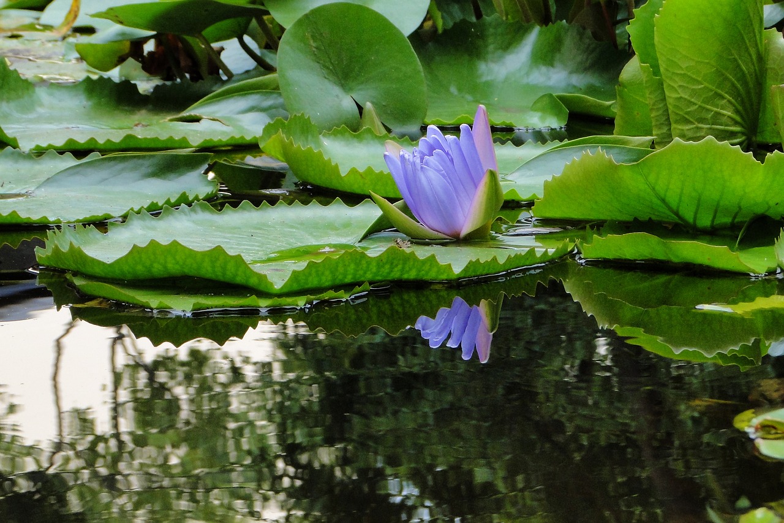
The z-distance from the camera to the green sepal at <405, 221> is 714 mm.
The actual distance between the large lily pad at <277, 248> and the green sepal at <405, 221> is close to 71 mm.
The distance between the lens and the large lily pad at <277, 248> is 710 mm.
